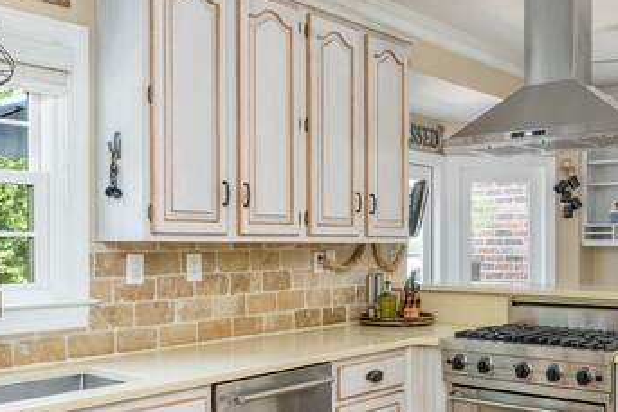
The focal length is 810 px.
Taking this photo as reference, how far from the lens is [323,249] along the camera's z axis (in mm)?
4177

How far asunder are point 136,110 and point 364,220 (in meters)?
1.44

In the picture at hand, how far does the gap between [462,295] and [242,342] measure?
1.40m

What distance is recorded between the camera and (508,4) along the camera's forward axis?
4.63 meters

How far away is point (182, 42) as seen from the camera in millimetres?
2935

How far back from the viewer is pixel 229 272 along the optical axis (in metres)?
3.56

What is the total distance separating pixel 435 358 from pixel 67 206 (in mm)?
1778

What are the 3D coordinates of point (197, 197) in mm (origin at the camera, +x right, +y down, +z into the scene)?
(-414, -34, 2994)

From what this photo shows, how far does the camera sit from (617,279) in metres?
7.16

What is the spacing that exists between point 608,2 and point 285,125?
2276 mm

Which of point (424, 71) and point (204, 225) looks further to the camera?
point (424, 71)

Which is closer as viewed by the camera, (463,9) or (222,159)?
(222,159)

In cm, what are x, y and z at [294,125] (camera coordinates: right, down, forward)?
(-6, -35, 345)

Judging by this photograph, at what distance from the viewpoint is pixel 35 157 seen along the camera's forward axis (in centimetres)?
286

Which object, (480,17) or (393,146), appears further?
(480,17)

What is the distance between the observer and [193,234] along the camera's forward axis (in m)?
2.99

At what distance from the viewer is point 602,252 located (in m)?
7.25

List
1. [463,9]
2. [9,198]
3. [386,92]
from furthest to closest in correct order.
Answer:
[463,9], [386,92], [9,198]

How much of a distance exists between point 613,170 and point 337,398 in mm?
4660

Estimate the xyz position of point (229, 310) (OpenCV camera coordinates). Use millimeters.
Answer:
(-346, 450, 3552)

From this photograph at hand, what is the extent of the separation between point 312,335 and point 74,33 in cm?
173

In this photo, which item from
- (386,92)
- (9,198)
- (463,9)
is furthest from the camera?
(463,9)

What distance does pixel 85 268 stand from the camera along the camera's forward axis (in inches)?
115
